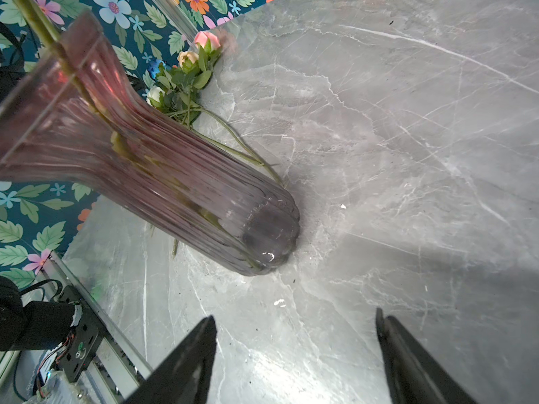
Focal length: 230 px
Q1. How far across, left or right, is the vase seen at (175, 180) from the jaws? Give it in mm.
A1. left by 78

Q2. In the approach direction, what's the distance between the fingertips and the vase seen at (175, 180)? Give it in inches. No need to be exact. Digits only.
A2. 3

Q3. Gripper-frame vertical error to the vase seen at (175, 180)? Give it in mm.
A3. up by 31

